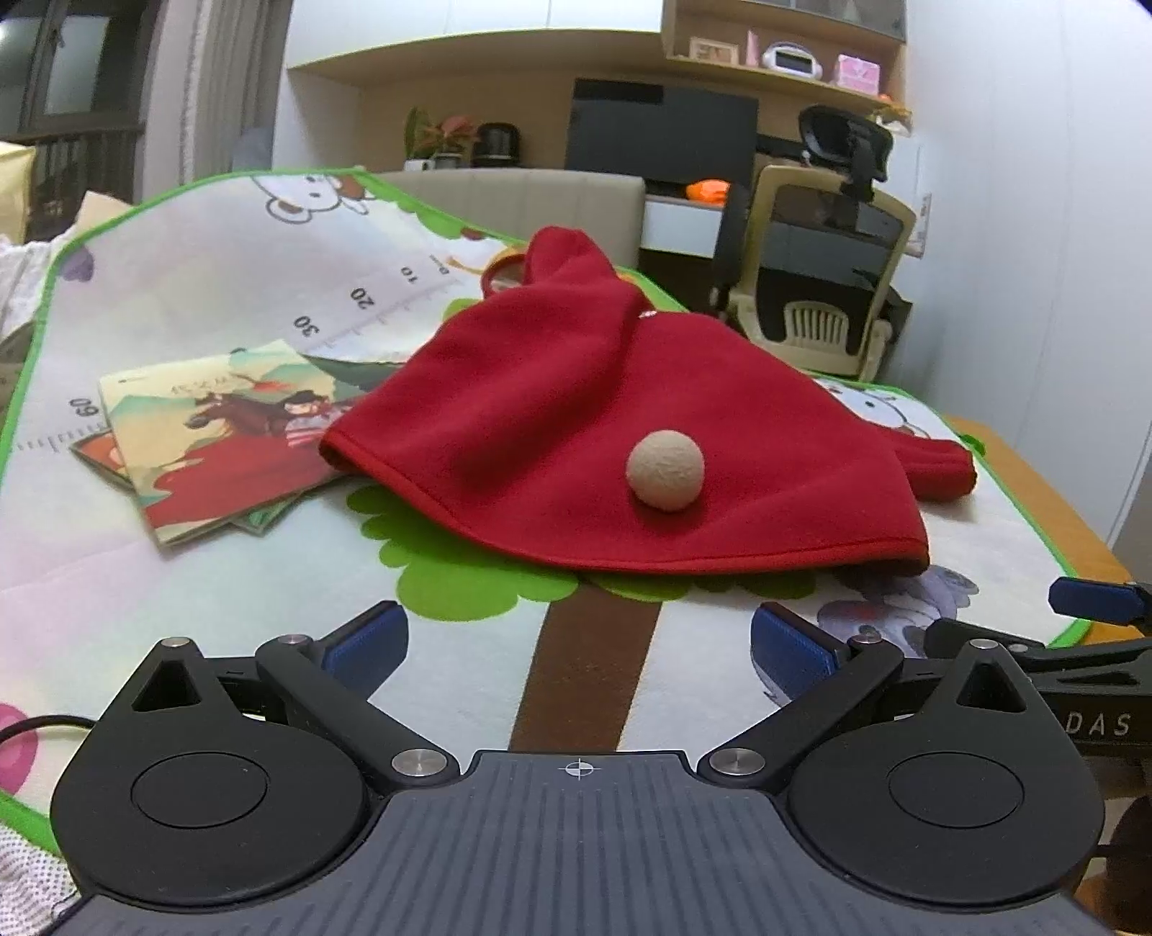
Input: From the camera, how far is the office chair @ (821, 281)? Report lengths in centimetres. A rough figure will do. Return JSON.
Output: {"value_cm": 122}
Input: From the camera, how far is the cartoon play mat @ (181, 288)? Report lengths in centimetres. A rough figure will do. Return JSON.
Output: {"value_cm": 44}
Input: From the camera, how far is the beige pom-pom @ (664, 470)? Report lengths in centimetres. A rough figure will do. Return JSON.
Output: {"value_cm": 27}
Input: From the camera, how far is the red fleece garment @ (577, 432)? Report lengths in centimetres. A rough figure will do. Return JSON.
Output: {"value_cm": 34}
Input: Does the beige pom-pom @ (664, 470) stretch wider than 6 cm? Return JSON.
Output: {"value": false}
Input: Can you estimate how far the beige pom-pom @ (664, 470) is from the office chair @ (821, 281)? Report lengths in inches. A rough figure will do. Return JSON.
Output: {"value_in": 48}
